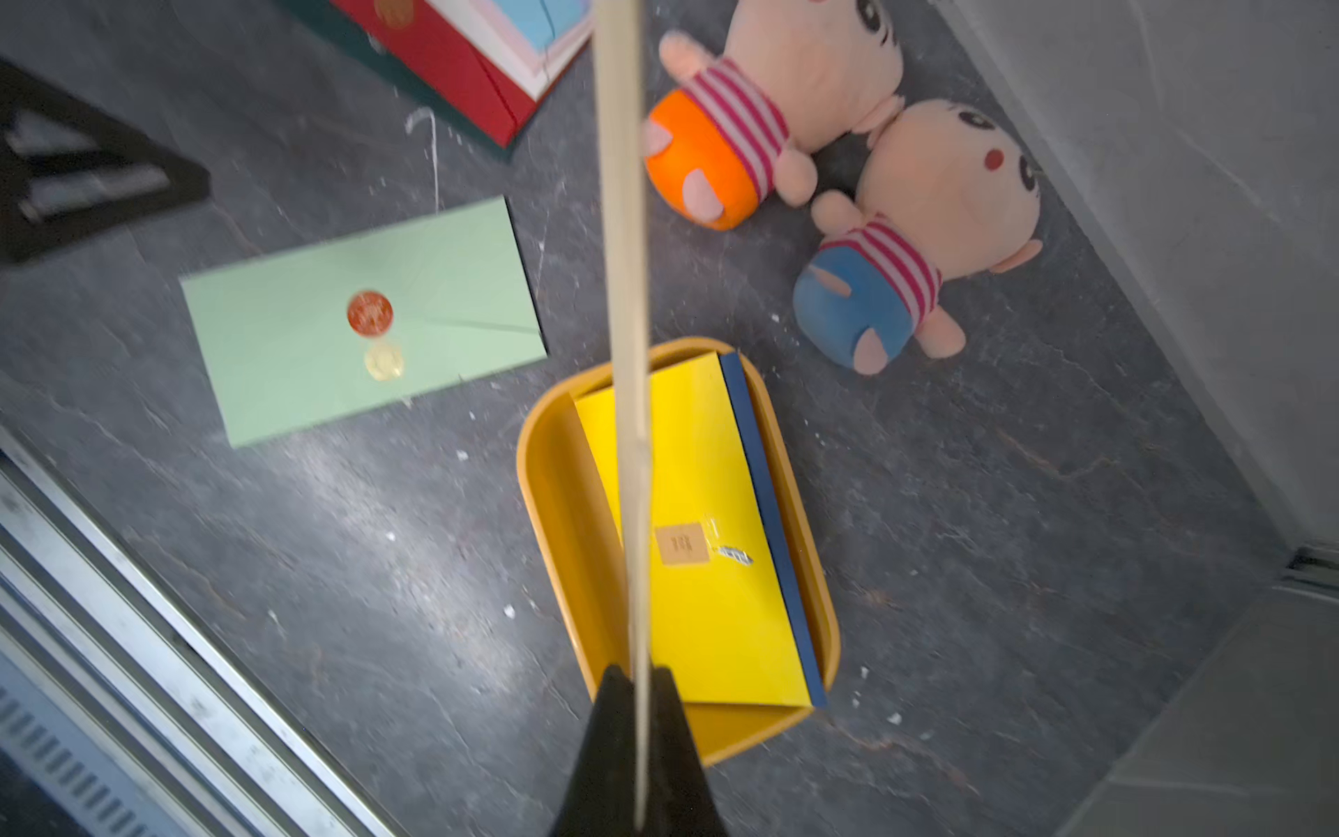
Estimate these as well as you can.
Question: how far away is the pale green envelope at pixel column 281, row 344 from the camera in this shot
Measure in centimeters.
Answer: 32 cm.

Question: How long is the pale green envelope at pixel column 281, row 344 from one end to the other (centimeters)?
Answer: 22 cm.

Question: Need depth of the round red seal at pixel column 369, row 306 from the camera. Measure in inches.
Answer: 13 in.

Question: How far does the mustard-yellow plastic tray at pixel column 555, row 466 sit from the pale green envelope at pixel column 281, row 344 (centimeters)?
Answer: 20 cm.

